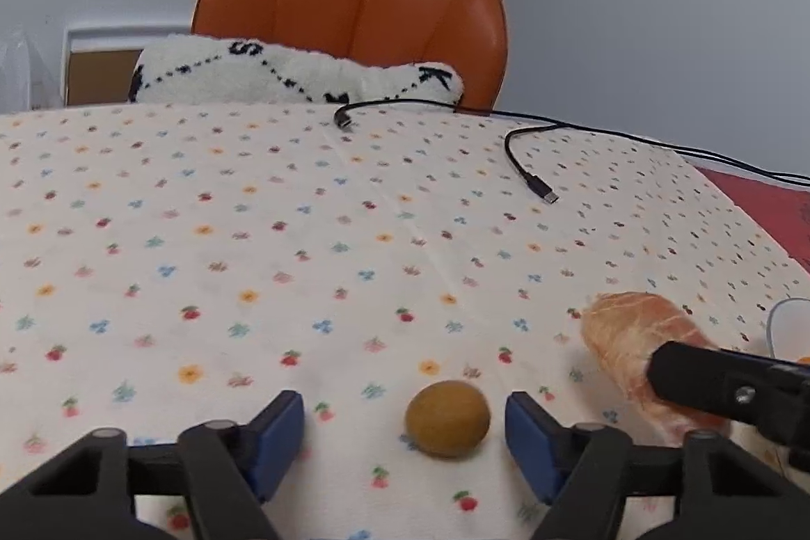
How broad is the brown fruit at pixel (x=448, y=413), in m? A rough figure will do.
0.03 m
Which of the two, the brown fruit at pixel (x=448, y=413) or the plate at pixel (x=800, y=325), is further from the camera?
the plate
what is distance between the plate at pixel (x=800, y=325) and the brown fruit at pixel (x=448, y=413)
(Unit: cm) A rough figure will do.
23 cm
